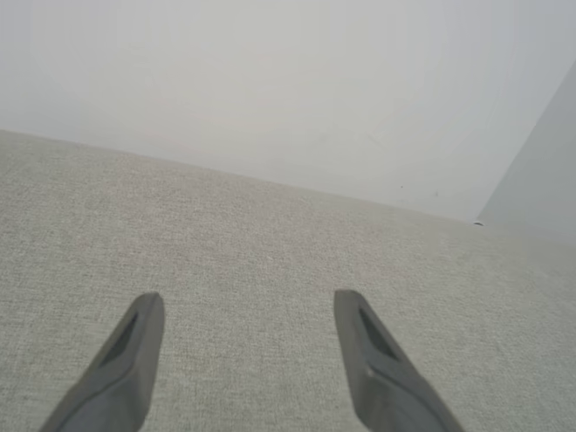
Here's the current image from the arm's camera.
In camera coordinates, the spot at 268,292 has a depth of 28.3 centimeters.
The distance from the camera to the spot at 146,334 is 8.4 centimeters.
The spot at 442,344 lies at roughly 29.5 centimeters from the camera.
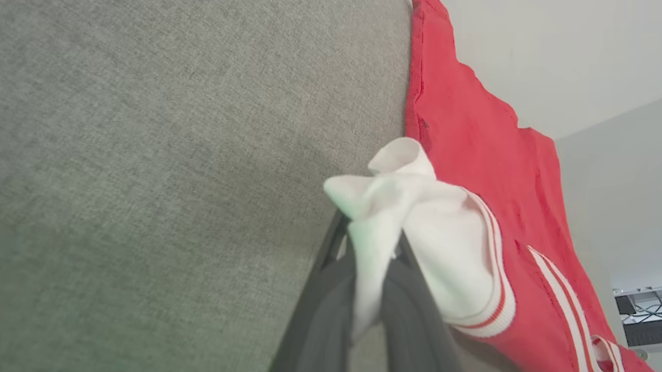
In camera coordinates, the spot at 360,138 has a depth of 21.2 centimeters.
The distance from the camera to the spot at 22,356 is 10.8 centimeters.
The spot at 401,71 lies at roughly 26.9 centimeters from the camera.
